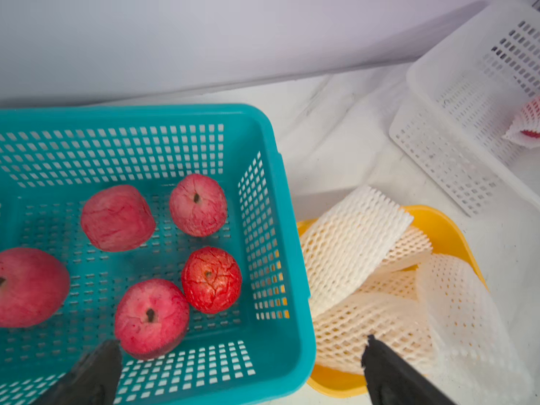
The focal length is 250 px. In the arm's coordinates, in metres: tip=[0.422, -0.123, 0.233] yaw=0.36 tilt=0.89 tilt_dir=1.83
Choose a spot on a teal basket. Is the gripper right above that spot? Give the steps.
Teal basket: at (91, 111)
Going straight down, the gripper lands at: (225, 338)
Gap right in the picture ~ -0.145 m
Gap up in the picture ~ 0.197 m
Picture right, in the arm's axes = (cos(yaw), sin(yaw)) = (cos(0.36), sin(0.36)) = (0.936, 0.352)
Picture up, in the arm's axes = (-sin(yaw), cos(yaw)) = (-0.352, 0.936)
Move = gap right * picture right + gap up * picture up = -0.145 * (0.936, 0.352) + 0.197 * (-0.352, 0.936) = (-0.205, 0.133) m
Goal = tip + move = (0.422, -0.123) + (-0.205, 0.133) = (0.217, 0.010) m
Distance to move = sqrt((-0.205)**2 + 0.133**2) = 0.244 m
Lined up (within 0.02 m)? 0.244 >= 0.02, so no
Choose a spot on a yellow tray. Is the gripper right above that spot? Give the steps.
Yellow tray: at (439, 223)
Going straight down, the gripper lands at: (225, 338)
Gap right in the picture ~ 0.265 m
Gap up in the picture ~ 0.124 m
Picture right, in the arm's axes = (cos(yaw), sin(yaw)) = (cos(0.36), sin(0.36)) = (0.936, 0.352)
Picture up, in the arm's axes = (-sin(yaw), cos(yaw)) = (-0.352, 0.936)
Move = gap right * picture right + gap up * picture up = 0.265 * (0.936, 0.352) + 0.124 * (-0.352, 0.936) = (0.204, 0.209) m
Goal = tip + move = (0.422, -0.123) + (0.204, 0.209) = (0.626, 0.086) m
Distance to move = sqrt(0.204**2 + 0.209**2) = 0.292 m
Lined up (within 0.02 m)? 0.292 >= 0.02, so no
